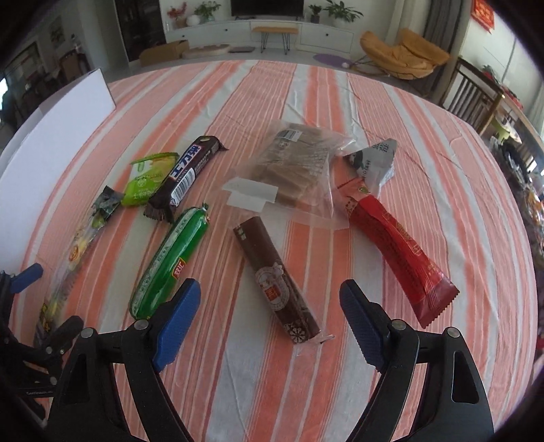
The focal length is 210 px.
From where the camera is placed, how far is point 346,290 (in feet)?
0.328

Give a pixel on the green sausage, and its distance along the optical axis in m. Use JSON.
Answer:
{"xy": [170, 258], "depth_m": 0.126}

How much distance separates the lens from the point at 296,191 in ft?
0.497

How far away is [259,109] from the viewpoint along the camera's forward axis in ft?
0.785

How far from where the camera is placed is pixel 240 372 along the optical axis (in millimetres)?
110

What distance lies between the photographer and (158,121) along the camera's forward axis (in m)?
0.234

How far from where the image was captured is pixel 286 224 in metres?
0.162

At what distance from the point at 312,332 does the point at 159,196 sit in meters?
0.144

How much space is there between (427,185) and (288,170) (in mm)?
170

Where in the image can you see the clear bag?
(296, 170)

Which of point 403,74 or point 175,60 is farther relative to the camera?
point 175,60

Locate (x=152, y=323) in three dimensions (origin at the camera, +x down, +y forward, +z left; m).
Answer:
(0.040, 0.069, 0.047)

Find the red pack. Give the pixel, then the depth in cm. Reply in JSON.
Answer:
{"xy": [394, 245], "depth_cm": 12.4}

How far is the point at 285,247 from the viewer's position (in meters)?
0.153

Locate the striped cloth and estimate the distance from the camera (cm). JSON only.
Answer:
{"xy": [357, 99], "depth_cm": 27.1}

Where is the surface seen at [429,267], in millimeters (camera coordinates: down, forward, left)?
(29, 110, -109)

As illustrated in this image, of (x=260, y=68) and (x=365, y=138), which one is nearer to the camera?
(x=365, y=138)

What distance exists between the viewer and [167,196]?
144 millimetres

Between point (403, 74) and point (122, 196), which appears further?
point (403, 74)

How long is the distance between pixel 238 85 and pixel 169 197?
0.794ft

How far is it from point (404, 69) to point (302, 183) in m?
1.716

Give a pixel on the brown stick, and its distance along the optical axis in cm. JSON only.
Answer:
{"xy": [275, 275], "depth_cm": 12.5}
